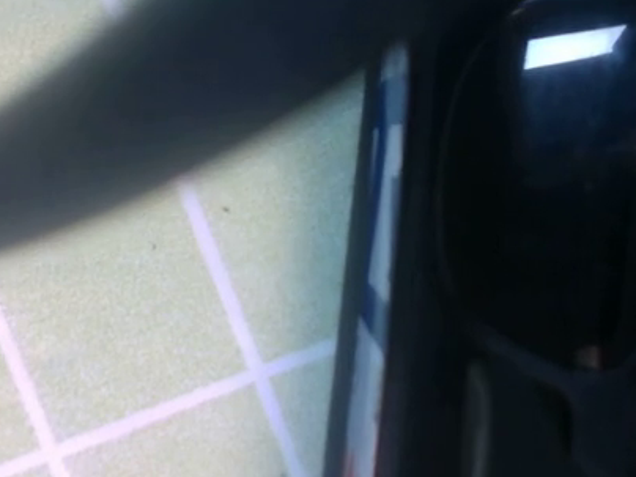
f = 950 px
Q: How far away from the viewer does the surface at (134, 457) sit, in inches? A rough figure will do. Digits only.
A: 7
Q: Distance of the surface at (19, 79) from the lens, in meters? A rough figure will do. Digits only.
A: 0.16
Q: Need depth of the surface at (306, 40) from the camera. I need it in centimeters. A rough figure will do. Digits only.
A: 17
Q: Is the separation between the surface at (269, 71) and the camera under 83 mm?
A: no
